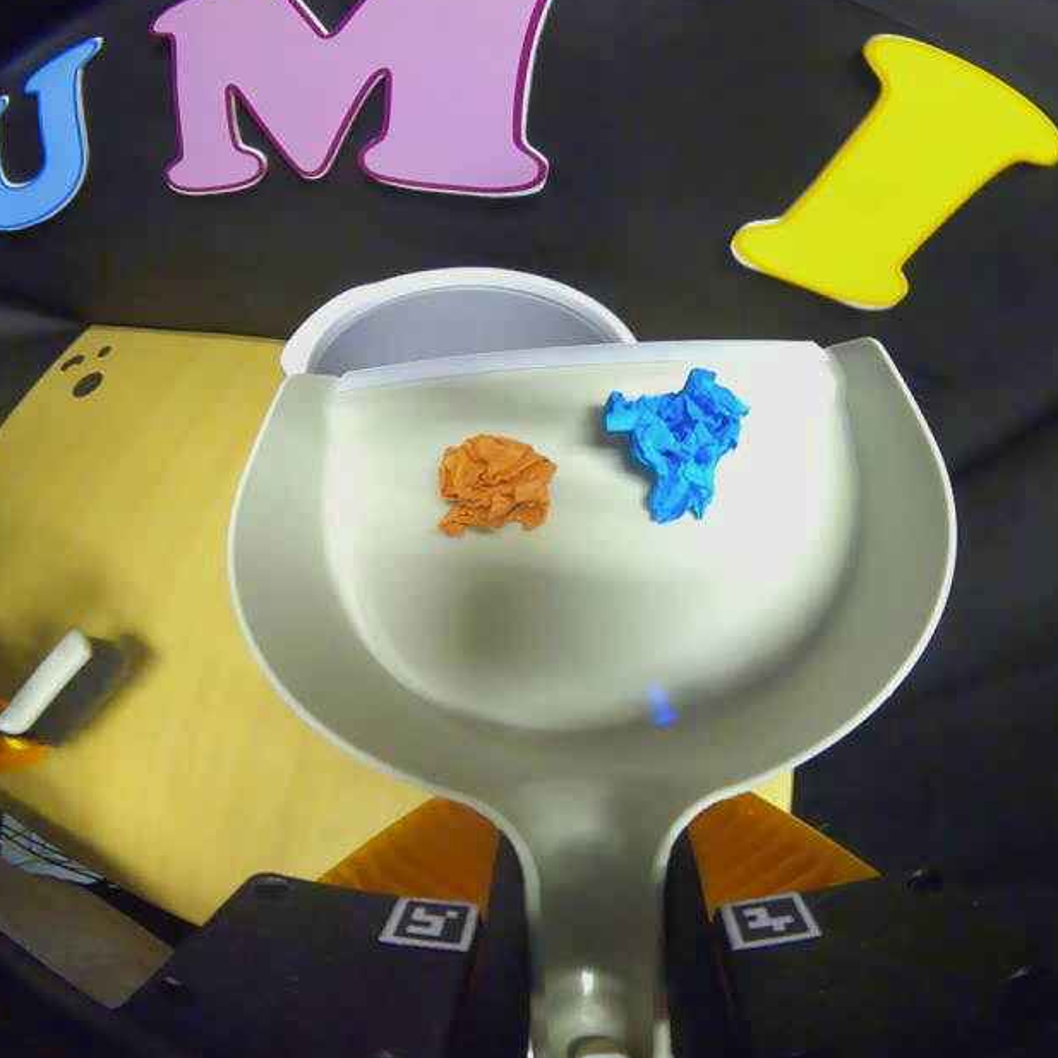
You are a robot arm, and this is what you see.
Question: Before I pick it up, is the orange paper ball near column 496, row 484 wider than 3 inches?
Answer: No

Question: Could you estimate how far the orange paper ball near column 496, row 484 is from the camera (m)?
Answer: Roughly 0.17 meters

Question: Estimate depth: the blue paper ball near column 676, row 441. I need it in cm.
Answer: Roughly 17 centimeters

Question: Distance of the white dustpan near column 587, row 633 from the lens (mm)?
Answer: Roughly 163 millimeters

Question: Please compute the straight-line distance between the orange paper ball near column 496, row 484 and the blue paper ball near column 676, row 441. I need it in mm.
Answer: Roughly 60 millimeters

